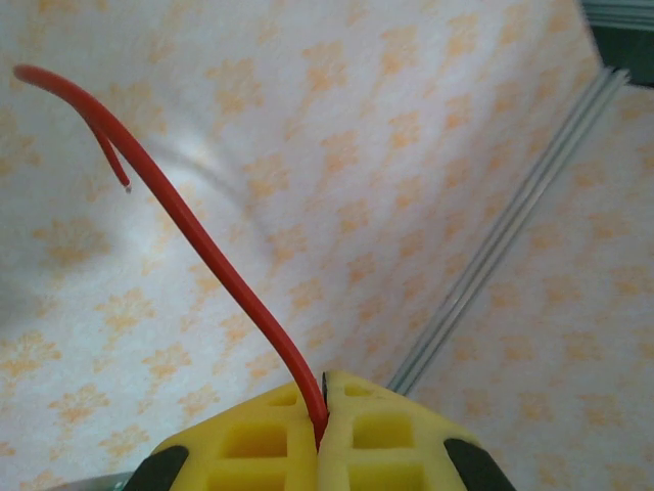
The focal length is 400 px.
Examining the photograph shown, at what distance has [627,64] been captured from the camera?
8.960 feet

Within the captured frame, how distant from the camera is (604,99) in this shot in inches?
25.88

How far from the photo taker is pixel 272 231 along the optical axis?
1.501 feet

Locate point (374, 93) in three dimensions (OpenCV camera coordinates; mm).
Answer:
(58, -168, 441)

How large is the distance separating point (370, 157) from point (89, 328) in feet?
1.165

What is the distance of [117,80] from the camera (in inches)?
11.92

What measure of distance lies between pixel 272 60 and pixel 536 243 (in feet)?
1.853

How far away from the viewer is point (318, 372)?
647 mm

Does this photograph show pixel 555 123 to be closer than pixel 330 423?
No

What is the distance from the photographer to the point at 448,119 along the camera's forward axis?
52.5cm

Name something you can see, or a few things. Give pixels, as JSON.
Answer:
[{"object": "red cable", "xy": [204, 246]}]

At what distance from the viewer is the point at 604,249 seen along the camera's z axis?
2.067 ft

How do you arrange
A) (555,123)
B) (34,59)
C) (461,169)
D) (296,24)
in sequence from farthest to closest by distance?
(555,123), (461,169), (296,24), (34,59)

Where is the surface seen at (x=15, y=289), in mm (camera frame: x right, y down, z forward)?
(-259, 37, 336)

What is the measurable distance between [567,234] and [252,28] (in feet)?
1.964

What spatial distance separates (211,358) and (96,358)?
0.132 metres

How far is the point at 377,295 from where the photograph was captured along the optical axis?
633 mm

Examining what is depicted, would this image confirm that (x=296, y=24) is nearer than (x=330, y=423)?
No
